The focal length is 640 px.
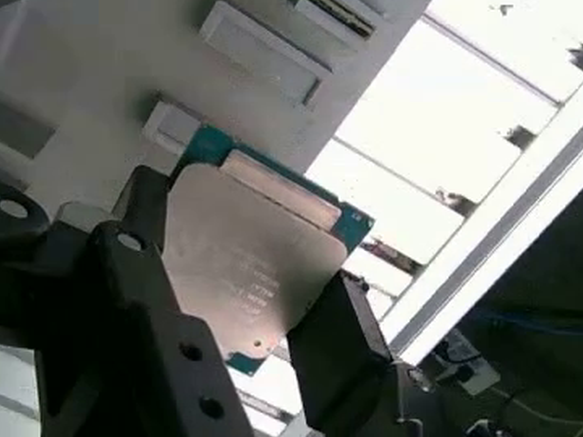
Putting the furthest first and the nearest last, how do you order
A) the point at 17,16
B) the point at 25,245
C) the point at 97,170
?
1. the point at 97,170
2. the point at 17,16
3. the point at 25,245

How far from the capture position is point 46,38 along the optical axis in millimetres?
271

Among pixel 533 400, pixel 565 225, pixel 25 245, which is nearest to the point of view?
pixel 25 245

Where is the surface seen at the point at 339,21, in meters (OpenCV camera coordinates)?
(0.017, -0.075, 0.258)

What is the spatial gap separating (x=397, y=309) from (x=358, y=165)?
0.09 metres

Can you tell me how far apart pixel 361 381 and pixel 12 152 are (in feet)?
0.61

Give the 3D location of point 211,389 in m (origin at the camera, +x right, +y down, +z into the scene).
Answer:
(-0.010, 0.022, 0.081)

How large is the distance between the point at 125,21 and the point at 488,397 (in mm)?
1341

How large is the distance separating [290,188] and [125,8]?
0.17 meters

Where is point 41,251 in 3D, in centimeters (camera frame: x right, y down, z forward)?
(-4.2, 0.5, 10.4)

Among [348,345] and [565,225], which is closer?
[348,345]

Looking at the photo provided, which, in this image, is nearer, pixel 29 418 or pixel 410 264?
pixel 410 264

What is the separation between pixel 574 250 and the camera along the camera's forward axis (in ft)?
4.18

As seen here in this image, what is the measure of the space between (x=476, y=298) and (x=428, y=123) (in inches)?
3.94

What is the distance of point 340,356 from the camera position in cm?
13.9

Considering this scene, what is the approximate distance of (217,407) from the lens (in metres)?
0.08

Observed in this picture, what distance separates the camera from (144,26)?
0.27m

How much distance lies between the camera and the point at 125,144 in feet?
0.96

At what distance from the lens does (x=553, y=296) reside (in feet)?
4.31

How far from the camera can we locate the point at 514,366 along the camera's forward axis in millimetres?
1380

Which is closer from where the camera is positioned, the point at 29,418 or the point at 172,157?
the point at 172,157

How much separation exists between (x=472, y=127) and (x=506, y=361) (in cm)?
117.0

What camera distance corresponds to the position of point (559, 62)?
30.3cm
